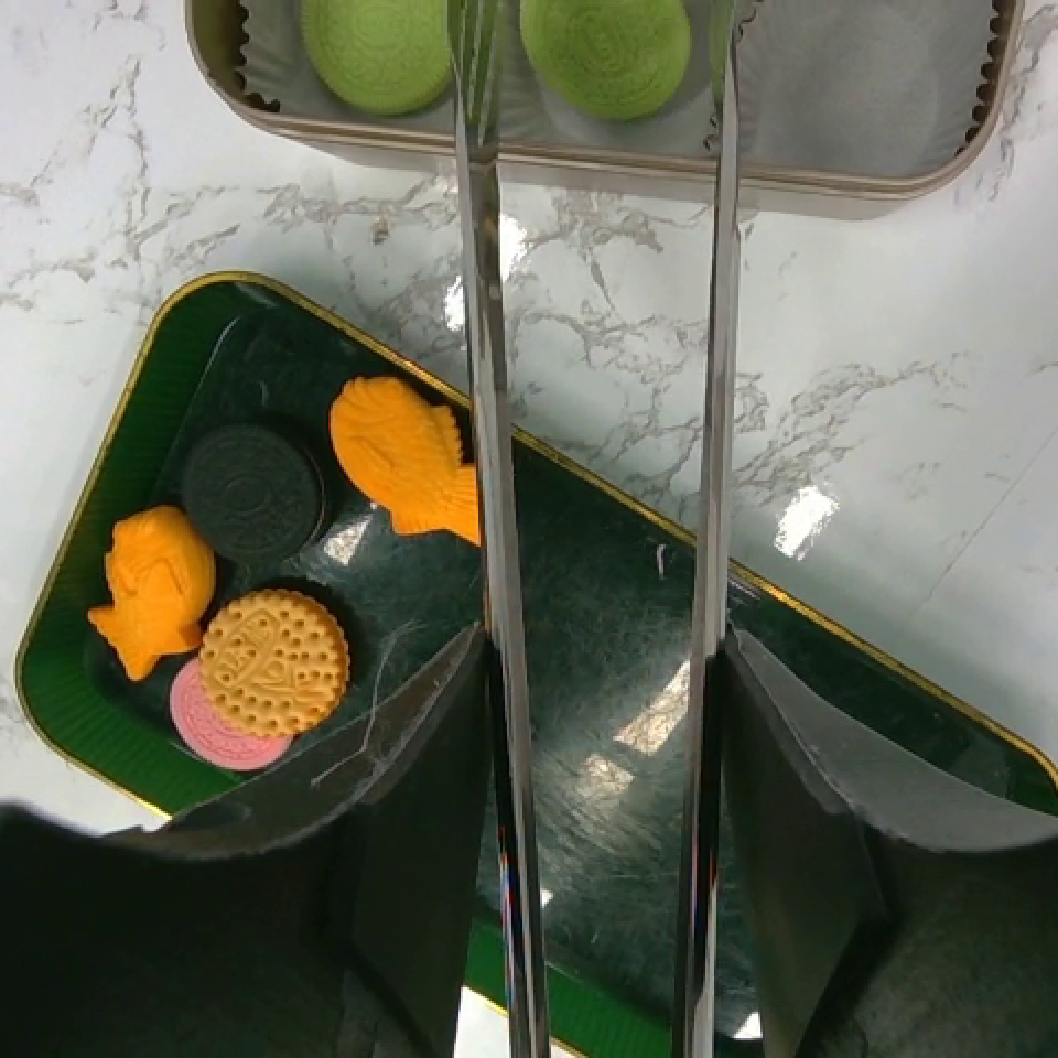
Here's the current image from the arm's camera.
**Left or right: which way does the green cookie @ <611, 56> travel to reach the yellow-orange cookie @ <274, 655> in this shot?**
Left

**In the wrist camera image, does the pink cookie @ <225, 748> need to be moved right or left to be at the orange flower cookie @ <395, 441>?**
Right

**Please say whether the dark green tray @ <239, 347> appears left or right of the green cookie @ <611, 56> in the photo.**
Left

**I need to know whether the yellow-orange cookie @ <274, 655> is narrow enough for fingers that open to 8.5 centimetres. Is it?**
Yes

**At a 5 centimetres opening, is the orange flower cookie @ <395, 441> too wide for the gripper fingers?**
No

